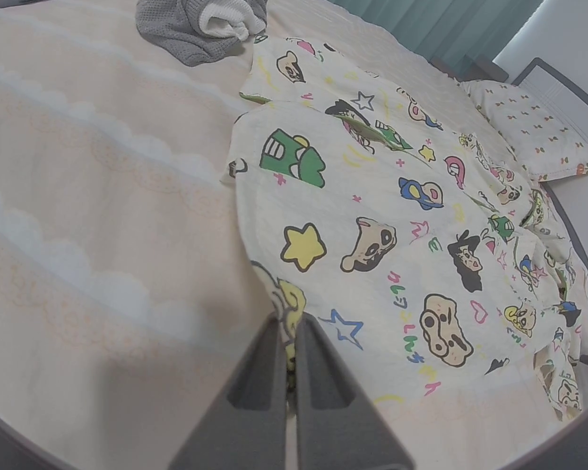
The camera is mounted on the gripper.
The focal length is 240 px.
I'd like the distance from the camera to the spot at pixel (389, 247). In meters, please.
roughly 0.150 m
Of the spot at pixel (201, 352) and the spot at pixel (488, 235), which one is farther from the camera?
the spot at pixel (488, 235)
nearer the camera? the spot at pixel (156, 398) or the spot at pixel (473, 59)
the spot at pixel (156, 398)
How far is the spot at pixel (201, 352) located from the spot at pixel (389, 247)? In meters, please.
roughly 0.119 m
Where along the depth axis is the spot at pixel (151, 205), counting from the camera? In meters, please.
roughly 0.109 m
Based on this photo, what's the distance between the spot at pixel (488, 235) and the spot at pixel (151, 205)? In meters, please.
roughly 0.292 m
The spot at pixel (286, 263) — depth? In meters, please.
roughly 0.114 m
